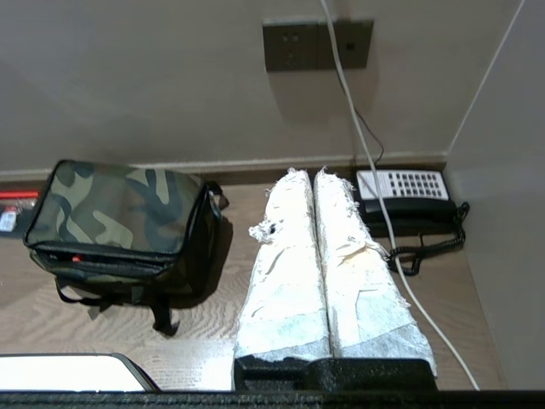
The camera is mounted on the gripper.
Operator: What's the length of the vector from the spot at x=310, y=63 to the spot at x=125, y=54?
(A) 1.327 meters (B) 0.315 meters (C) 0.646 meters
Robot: (B) 0.315 meters
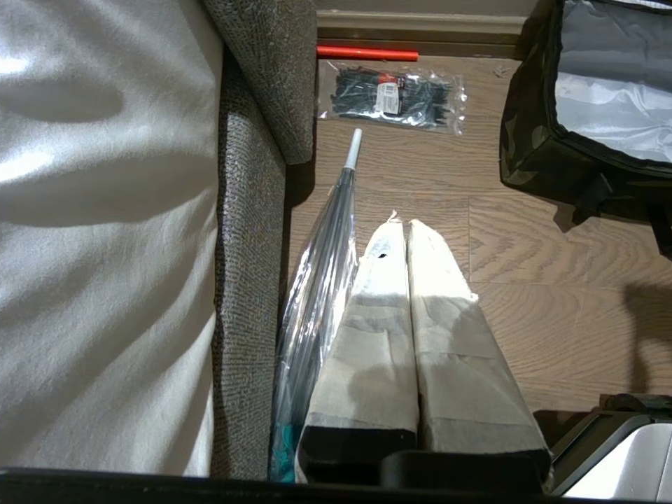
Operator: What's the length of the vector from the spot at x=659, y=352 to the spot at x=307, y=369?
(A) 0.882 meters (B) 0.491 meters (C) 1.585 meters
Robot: (B) 0.491 meters
